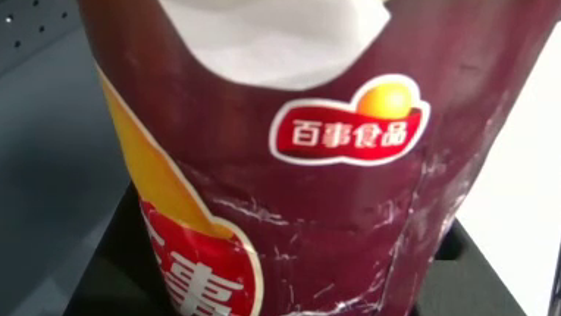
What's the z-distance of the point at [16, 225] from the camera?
266 mm.
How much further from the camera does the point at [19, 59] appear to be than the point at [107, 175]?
51 mm.
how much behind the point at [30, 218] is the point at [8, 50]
68 mm.
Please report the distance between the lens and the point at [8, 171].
290 mm.
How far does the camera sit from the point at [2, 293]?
240 mm.
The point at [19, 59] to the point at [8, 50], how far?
14 mm.
